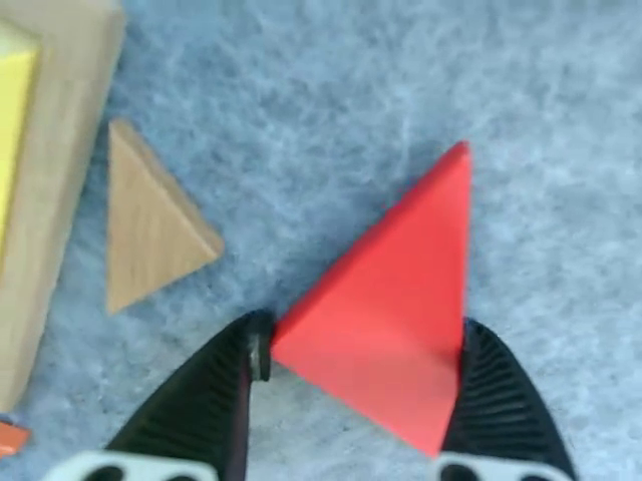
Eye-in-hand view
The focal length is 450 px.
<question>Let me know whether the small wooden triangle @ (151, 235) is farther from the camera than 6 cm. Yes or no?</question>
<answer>Yes</answer>
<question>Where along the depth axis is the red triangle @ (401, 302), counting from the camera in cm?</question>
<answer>9.7</answer>
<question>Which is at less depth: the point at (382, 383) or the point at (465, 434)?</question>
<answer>point at (465, 434)</answer>
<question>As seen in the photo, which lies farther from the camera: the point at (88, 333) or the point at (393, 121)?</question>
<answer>point at (88, 333)</answer>
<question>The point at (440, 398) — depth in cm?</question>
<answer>11.0</answer>
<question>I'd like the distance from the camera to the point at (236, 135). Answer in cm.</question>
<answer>9.6</answer>
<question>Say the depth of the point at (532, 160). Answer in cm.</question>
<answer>9.5</answer>
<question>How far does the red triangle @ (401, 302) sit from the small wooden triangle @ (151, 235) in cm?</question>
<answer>5.7</answer>
